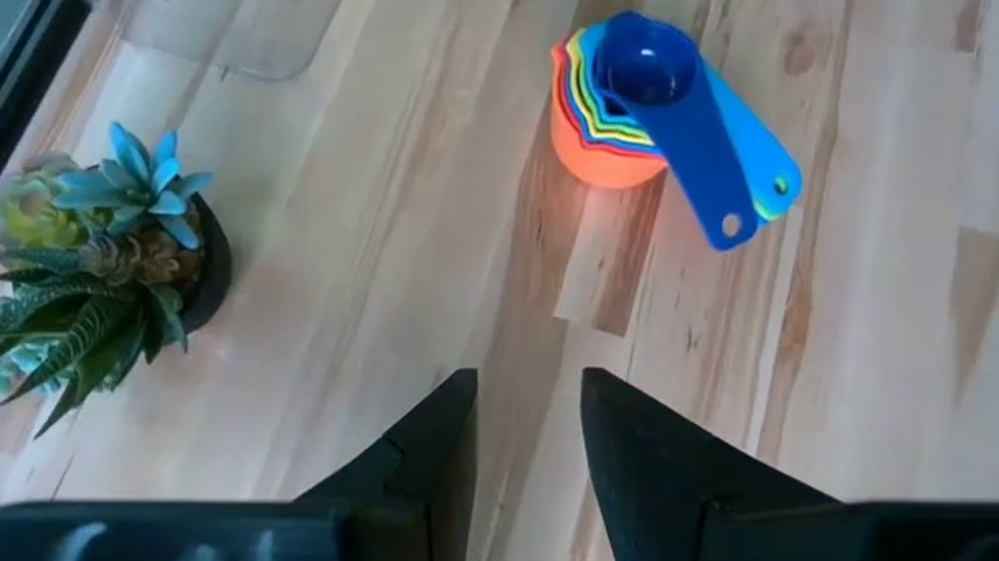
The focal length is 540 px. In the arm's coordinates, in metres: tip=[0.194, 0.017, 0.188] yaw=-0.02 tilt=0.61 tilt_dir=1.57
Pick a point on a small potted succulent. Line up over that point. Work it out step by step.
Small potted succulent: at (114, 249)
Where the gripper would land: (511, 428)
Error right in the image ~ -0.166 m
Error up in the image ~ 0.069 m
Image right, in the arm's axes = (cos(yaw), sin(yaw)) = (cos(-0.02), sin(-0.02)) = (1.000, -0.020)
Image up, in the arm's axes = (-sin(yaw), cos(yaw)) = (0.020, 1.000)
Move = error right * image right + error up * image up = -0.166 * (1.000, -0.020) + 0.069 * (0.020, 1.000) = (-0.165, 0.072) m
Goal = tip + move = (0.194, 0.017) + (-0.165, 0.072) = (0.029, 0.089) m
Length of the move = sqrt((-0.165)**2 + 0.072**2) = 0.180 m
Lined up already (within 0.02 m)? 0.180 >= 0.02, so no
